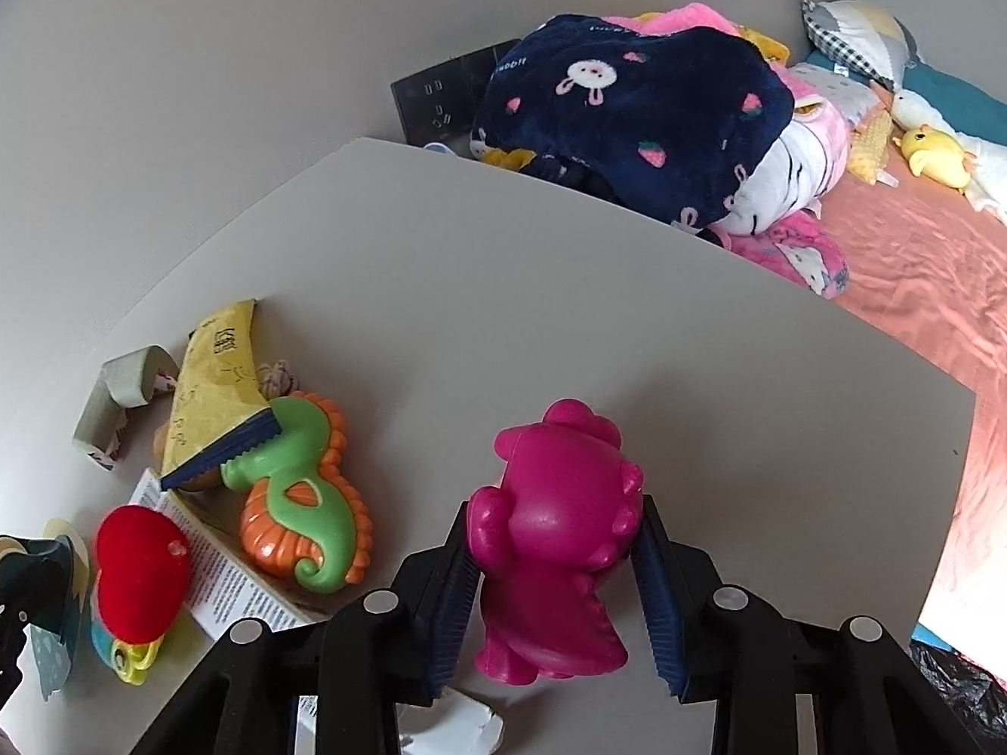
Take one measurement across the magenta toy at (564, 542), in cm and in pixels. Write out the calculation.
Physical size ≈ 3.5 cm
Edges: (468, 542), (632, 542)
Apparent size = 632 − 468 = 164 px
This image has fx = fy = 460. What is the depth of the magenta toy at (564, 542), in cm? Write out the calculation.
Depth = focal length × physical size / apparent size = 460 × 3.5 / 164 = 9.8 cm
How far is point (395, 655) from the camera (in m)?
0.065
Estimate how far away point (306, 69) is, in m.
0.265
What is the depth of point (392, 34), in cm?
29.8
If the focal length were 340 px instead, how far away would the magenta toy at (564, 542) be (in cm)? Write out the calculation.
Depth = focal length × physical size / apparent size = 340 × 3.5 / 164 = 7.3 cm
